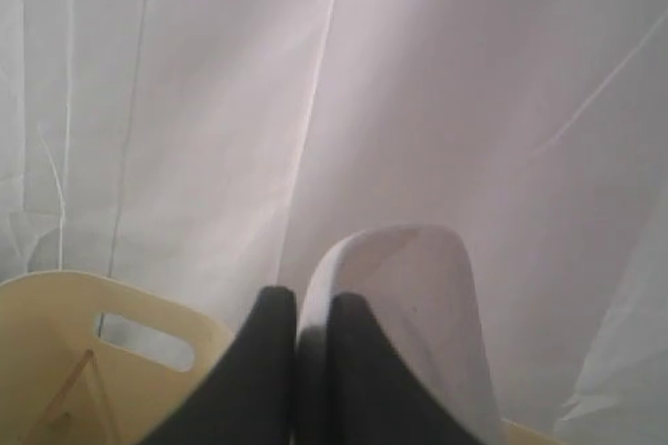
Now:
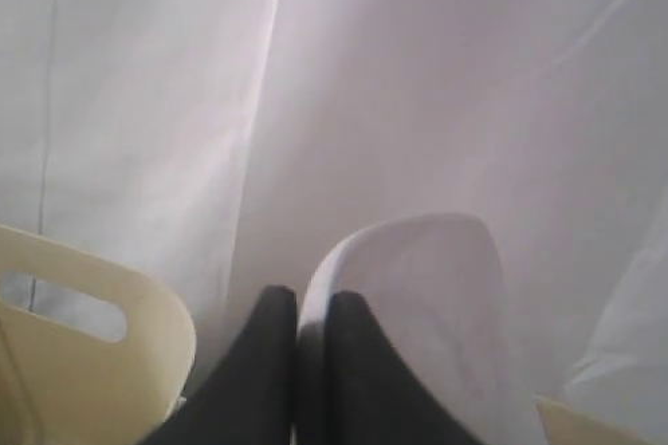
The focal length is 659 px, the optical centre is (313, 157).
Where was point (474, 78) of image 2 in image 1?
[471, 162]
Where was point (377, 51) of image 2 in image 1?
[394, 139]
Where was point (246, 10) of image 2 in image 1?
[289, 104]
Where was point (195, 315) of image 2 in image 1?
hidden
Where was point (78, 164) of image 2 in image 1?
[145, 222]
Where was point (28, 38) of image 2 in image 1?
[111, 121]
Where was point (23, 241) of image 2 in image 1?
[115, 290]
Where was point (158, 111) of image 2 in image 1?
[215, 181]
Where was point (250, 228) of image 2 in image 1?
[288, 278]
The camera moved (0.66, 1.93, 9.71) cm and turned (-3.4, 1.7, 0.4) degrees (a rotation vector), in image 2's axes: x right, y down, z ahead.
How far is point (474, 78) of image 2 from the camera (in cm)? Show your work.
In image 1: (471, 162)
Lens distortion: small
Without the rotation = (471, 162) rotated by (3.4, -1.7, -0.4) degrees = (451, 122)
Parallax in y = 122 - 78 = 44 px
Pixels from centre = 122 - 157 = -35 px
Depth = (focal length × move down - pixels from centre × move ahead) / parallax = (659 × 1.93 - (-35) × 9.71) / 44 = (1271.87 - (-339.85)) / 44 = 1611.72 / 44 = 36.6 cm
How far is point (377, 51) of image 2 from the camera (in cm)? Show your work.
In image 1: (394, 139)
Lens distortion: small
Without the rotation = (394, 139) rotated by (3.4, -1.7, -0.4) degrees = (374, 99)
Parallax in y = 99 - 51 = 48 px
Pixels from centre = 99 - 157 = -58 px
Depth = (focal length × move down - pixels from centre × move ahead) / parallax = (659 × 1.93 - (-58) × 9.71) / 48 = (1271.87 - (-563.18)) / 48 = 1835.05 / 48 = 38.2 cm
